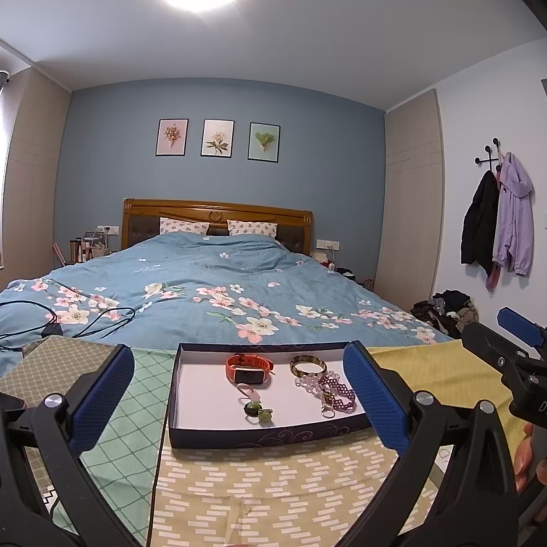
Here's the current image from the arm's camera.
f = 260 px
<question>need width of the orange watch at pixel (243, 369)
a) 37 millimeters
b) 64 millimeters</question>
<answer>b</answer>
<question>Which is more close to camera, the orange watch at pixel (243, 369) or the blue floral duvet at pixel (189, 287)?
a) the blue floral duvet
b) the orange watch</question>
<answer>b</answer>
